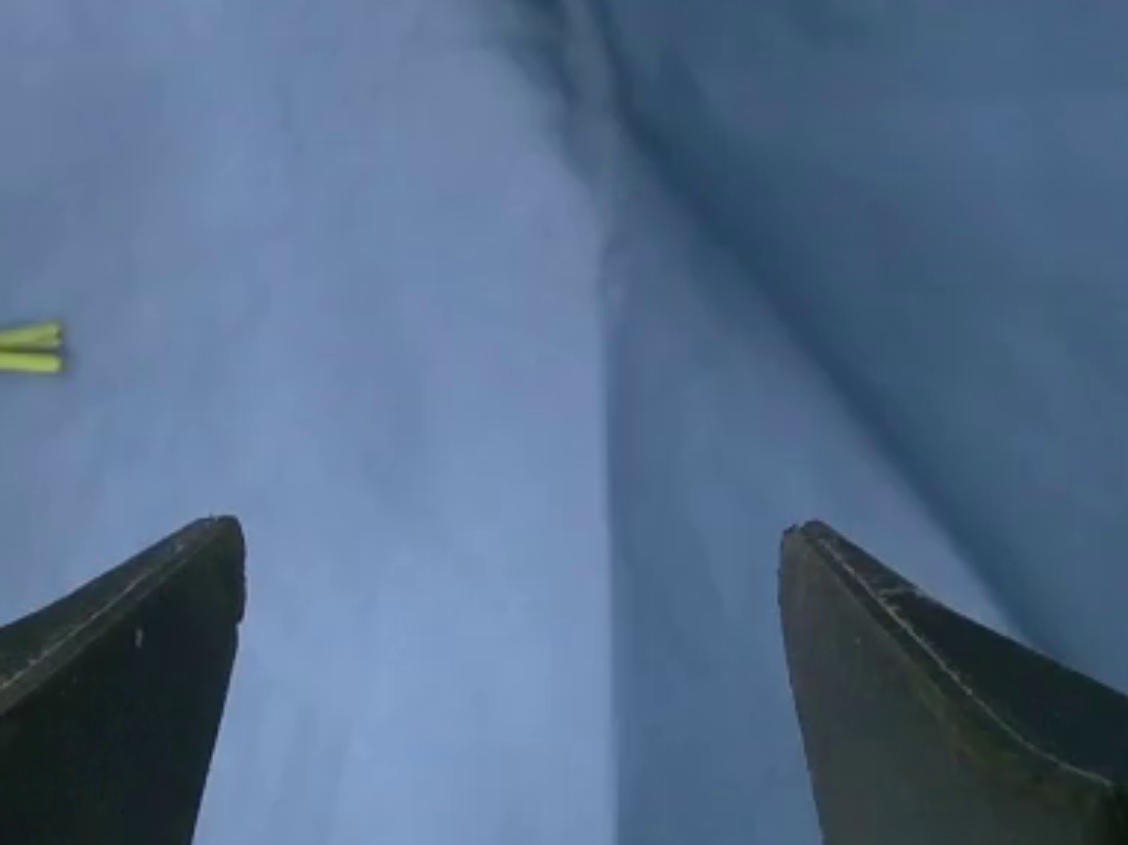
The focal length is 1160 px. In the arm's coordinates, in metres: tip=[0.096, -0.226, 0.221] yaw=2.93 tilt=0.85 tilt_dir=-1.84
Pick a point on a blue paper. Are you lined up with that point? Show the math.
Blue paper: pixel (569, 136)
Where the gripper would land if it went straight down: (493, 448)
Error right in the image ≈ 0.024 m
Error up in the image ≈ 0.095 m
Image right, in the arm's axes = (cos(yaw), sin(yaw)) = (cos(2.93), sin(2.93)) = (-0.978, 0.210)
Image up, in the arm's axes = (-sin(yaw), cos(yaw)) = (-0.210, -0.978)
Move = error right · image right + error up · image up = 0.024 · (-0.978, 0.210) + 0.095 · (-0.210, -0.978) = (-0.043, -0.088) m
Target = tip + move = (0.096, -0.226) + (-0.043, -0.088) = (0.053, -0.314) m
Distance to move = √((-0.043)² + (-0.088)²) = 0.098 m
Lined up (within 0.02 m)? 0.098 ≥ 0.02, so no
